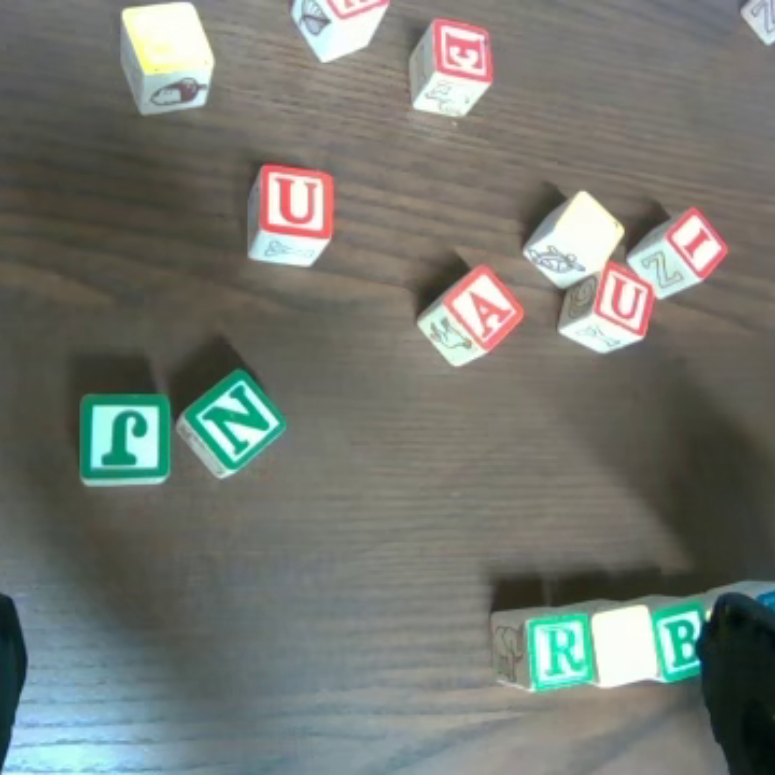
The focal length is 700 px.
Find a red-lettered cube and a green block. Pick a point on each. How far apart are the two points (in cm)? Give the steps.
Red-lettered cube: pixel (291, 212), depth ≈ 28.6 cm
Green block: pixel (233, 423), depth ≈ 26.2 cm
Offset across the image ≈ 8.7 cm
Depth offset = 28.6 − 26.2 = 2.4 cm
Distance = √(offset across the image² + depth offset²) = √(8.7² + 2.4²) = 9.0 cm
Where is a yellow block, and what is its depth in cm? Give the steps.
Position in the image: (158, 41)
Edges: (132, 42), (202, 33)
Apparent size = √((202 − 132)² + (42 − 33)²) = 71 px
Real size ≈ 2.9 cm
Depth = focal length × real size / apparent size = 700 × 2.9 / 71 = 28.6 cm
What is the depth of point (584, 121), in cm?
38.8
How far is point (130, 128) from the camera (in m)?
0.30
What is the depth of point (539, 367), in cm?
34.6
